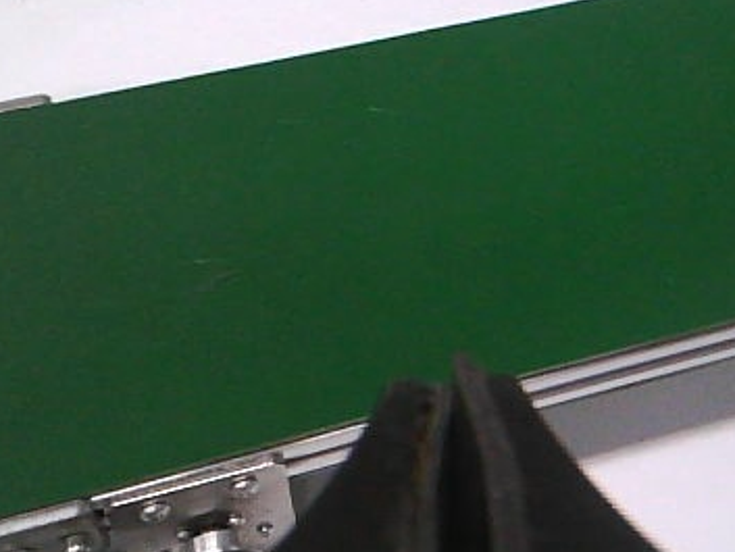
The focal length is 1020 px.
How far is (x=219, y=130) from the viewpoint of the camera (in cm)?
35.6

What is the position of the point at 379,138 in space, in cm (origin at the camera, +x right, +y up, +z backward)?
(0.4, 4.8, -35.1)

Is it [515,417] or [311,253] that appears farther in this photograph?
[311,253]

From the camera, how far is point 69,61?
18.65 inches

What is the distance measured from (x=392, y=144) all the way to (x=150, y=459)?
0.130 metres

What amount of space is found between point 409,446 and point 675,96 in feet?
0.943

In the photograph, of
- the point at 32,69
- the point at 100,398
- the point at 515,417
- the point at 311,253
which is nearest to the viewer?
the point at 515,417

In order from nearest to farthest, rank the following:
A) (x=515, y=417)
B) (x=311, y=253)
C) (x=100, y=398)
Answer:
1. (x=515, y=417)
2. (x=100, y=398)
3. (x=311, y=253)

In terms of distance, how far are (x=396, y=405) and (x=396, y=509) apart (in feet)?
0.083

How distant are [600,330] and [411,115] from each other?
4.10 inches

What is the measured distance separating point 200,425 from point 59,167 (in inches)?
4.37

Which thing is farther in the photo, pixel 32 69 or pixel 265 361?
pixel 32 69

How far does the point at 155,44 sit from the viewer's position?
1.568 ft

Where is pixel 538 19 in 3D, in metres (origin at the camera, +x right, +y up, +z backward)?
(0.065, 0.097, -0.380)

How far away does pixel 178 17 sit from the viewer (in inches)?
19.18

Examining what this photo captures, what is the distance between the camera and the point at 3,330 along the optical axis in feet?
1.039

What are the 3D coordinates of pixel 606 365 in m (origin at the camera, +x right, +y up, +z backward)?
(0.072, -0.027, -0.303)

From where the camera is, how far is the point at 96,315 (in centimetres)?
31.8

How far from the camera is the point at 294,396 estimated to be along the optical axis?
0.299 m

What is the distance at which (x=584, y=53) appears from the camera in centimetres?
36.9

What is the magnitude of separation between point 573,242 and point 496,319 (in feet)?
0.127

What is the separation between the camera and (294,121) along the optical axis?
357 millimetres

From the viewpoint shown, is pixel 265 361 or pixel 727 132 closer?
pixel 265 361
